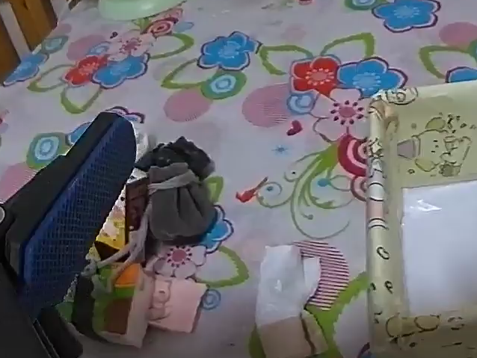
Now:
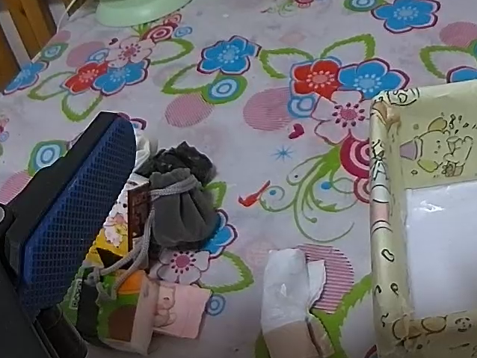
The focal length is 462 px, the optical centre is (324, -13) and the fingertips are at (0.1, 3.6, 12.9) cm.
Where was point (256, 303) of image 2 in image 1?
[251, 298]
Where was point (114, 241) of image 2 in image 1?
[111, 234]
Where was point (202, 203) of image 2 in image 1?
[199, 198]
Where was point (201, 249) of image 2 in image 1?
[197, 243]
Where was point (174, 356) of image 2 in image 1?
[169, 350]
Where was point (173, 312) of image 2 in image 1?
[168, 306]
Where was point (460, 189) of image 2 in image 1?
[457, 189]
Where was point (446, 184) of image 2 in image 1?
[443, 183]
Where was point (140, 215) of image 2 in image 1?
[137, 209]
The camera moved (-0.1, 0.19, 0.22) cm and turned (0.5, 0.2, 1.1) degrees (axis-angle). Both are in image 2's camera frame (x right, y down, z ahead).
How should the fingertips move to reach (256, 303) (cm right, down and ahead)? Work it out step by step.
Same point in image 1: (251, 298)
Lens distortion: too large to triangulate
Estimated depth: about 24.6 cm
Right of the camera: about -4.4 cm
Down from the camera: about 20.5 cm
From the fingertips = (right, down, depth) - fingertips = (-4.4, 20.5, 24.6) - (0.1, 3.6, 12.9) = (-4.5, 16.9, 11.7) cm
Would closing now pinch that exact spot? no
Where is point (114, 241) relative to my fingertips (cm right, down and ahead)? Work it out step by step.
Same point in image 1: (111, 234)
Lens distortion: too large to triangulate
Estimated depth: about 25.5 cm
Right of the camera: about -14.2 cm
Down from the camera: about 17.2 cm
From the fingertips = (right, down, depth) - fingertips = (-14.2, 17.2, 25.5) - (0.1, 3.6, 12.9) = (-14.3, 13.6, 12.6) cm
Would closing now pinch that exact spot? no
